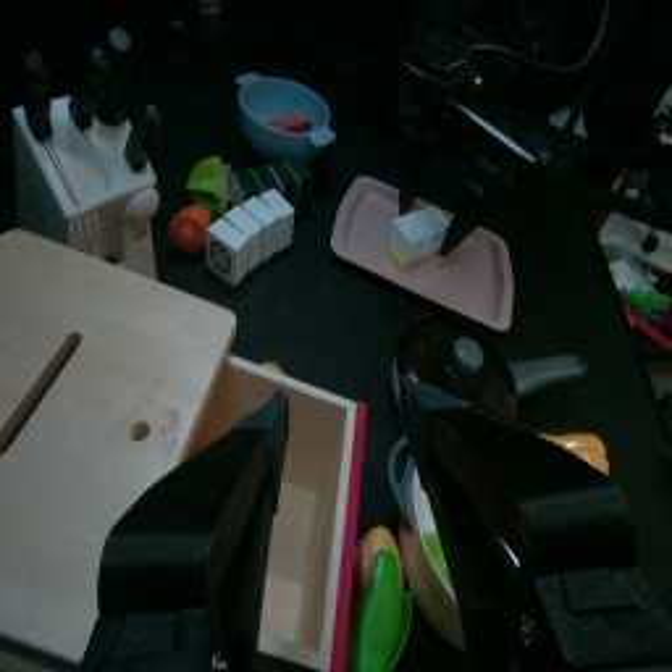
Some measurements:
Input: Compute the depth of the point at x=122, y=623 in camera coordinates.
[A] 68 millimeters
[B] 38 millimeters
Output: A
Input: Compute the depth of the point at x=618, y=560 in camera coordinates.
[A] 71 millimeters
[B] 150 millimeters
Output: A
Input: Compute the depth of the point at x=48, y=166 in camera coordinates.
[A] 259 millimeters
[B] 163 millimeters
Output: A
